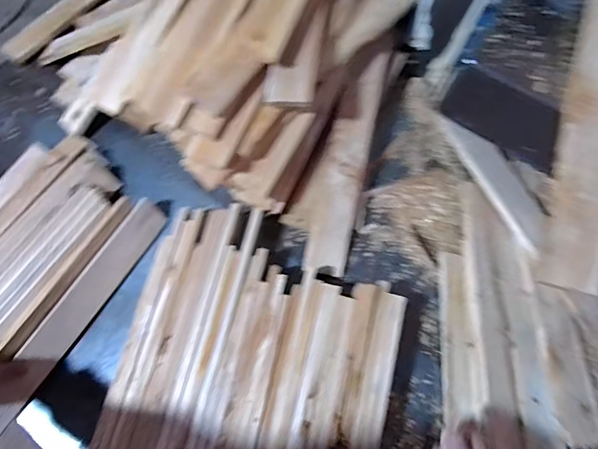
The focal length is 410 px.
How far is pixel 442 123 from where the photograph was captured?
89.7cm

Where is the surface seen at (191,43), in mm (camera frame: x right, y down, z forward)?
(-172, -285, 660)

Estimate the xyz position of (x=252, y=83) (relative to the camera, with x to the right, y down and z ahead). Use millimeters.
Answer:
(-75, -219, 657)

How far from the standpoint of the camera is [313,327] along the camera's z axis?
66.3cm

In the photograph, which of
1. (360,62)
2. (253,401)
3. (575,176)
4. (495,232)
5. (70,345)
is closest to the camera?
(575,176)

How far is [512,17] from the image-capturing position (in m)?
0.660

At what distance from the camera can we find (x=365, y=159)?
78.2cm

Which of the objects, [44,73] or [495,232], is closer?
[495,232]

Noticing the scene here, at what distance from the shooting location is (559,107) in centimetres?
60.5

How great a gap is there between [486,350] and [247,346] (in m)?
0.388

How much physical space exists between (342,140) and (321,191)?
0.332ft

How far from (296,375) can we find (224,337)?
5.12 inches

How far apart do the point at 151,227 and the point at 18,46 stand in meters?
0.618

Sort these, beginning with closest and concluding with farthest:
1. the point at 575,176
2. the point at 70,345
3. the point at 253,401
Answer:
the point at 575,176, the point at 253,401, the point at 70,345

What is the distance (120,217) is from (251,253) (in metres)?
0.246

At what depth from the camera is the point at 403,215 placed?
81.2 cm

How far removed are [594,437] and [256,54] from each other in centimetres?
80.1

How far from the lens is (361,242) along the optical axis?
0.793m

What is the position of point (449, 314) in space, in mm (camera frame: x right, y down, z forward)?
(257, 158, 733)

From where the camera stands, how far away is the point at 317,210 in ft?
2.536

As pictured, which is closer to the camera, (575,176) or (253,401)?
(575,176)

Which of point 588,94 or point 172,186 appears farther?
point 172,186

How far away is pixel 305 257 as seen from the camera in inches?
29.89
